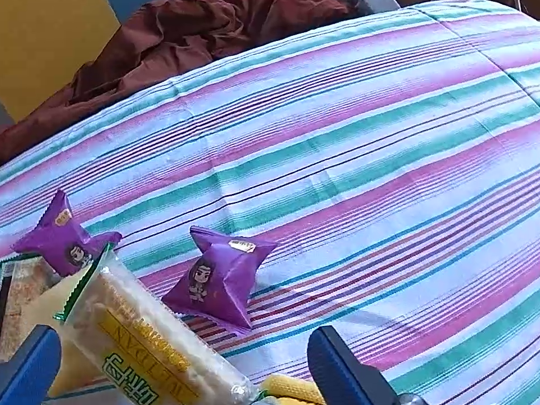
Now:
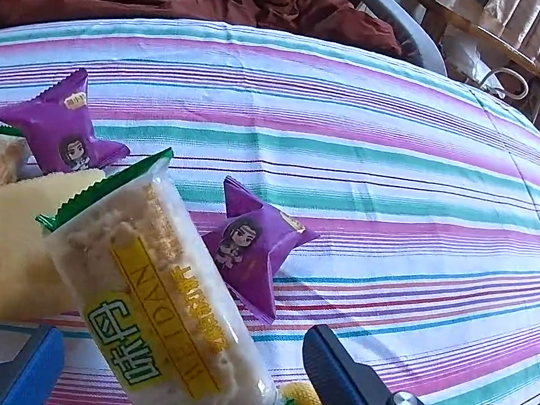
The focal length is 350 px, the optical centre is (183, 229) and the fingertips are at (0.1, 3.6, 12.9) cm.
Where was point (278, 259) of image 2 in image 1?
[241, 279]
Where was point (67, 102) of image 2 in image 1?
[57, 222]
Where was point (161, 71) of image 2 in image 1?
[129, 153]
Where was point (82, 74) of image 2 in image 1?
[61, 193]
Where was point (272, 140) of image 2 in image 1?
[230, 172]
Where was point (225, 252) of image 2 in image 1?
[193, 291]
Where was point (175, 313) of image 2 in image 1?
[148, 352]
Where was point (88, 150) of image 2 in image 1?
[86, 249]
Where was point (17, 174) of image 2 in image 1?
[48, 285]
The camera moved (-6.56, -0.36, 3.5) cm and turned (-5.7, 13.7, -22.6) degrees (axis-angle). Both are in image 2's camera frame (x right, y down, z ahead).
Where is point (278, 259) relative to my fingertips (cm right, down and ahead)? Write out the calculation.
Same point in image 1: (241, 279)
Lens distortion: small
With the camera's turn undone = (241, 279) rotated by (5.7, -13.7, 22.6) degrees = (142, 246)
Disparity in x = 142 - 278 = -136 px
Pixels from centre = 142 - 183 = -41 px
Depth = (focal length · move right - pixels from centre · move ahead) / disparity = (350 · (-6.56) - (-41) · 3.5) / (-136) = (-2296 - (-143.5)) / (-136) = -2152.5 / (-136) = 15.8 cm
Right of the camera ≈ 4.5 cm
Down from the camera ≈ 1.4 cm
Offset = (right, down, depth) - fingertips = (4.5, 1.4, 15.8) - (0.1, 3.6, 12.9) = (4.4, -2.2, 2.9) cm
Between the fingers? no
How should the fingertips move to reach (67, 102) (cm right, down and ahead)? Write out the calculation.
Same point in image 1: (57, 222)
Lens distortion: large, but it mostly cancels out here
With the camera's turn undone = (57, 222) rotated by (5.7, -13.7, 22.6) degrees = (-27, 112)
Disparity in x = -27 - 67 = -94 px
Pixels from centre = -27 - 183 = -210 px
Depth = (focal length · move right - pixels from centre · move ahead) / disparity = (350 · (-6.56) - (-210) · 3.5) / (-94) = (-2296 - (-735)) / (-94) = -1561 / (-94) = 16.6 cm
Right of the camera ≈ -6.0 cm
Down from the camera ≈ -6.6 cm
Offset = (right, down, depth) - fingertips = (-6.0, -6.6, 16.6) - (0.1, 3.6, 12.9) = (-6.1, -10.2, 3.7) cm
Between the fingers? no
